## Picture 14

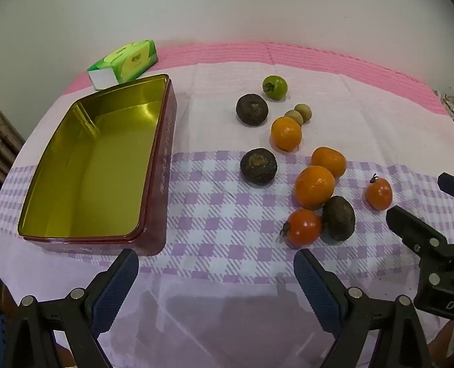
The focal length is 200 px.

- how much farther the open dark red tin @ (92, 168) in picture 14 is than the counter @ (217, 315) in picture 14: 8.7 centimeters.
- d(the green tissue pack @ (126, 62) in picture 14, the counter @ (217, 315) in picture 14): 42.9 centimeters.
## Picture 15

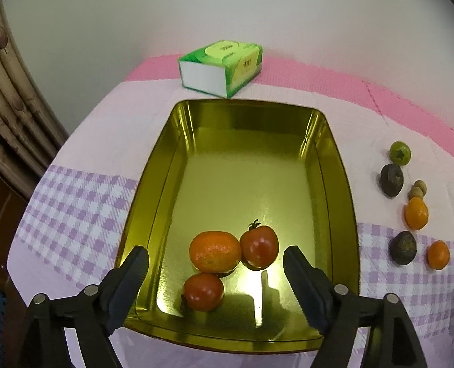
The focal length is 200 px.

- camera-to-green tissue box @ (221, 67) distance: 26.3 centimeters.
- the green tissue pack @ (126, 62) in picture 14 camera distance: 30.7 centimeters.
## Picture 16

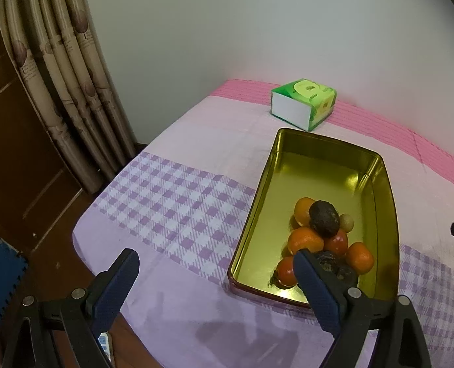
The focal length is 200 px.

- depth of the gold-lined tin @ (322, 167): 29.4 centimeters.
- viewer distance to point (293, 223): 23.7 centimeters.
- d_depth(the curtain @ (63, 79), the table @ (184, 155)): 24.1 centimeters.
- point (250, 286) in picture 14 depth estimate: 14.9 centimeters.
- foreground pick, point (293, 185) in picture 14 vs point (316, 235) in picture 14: Point (316, 235) in picture 14.
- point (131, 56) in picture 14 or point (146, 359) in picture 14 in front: Point (146, 359) in picture 14.
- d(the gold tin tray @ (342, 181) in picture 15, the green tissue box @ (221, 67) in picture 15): 22.5 centimeters.
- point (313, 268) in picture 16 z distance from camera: 8.5 centimeters.
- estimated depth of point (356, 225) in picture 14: 17.2 centimeters.
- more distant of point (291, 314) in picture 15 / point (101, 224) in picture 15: Point (101, 224) in picture 15.
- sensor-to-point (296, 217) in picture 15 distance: 18.9 centimeters.
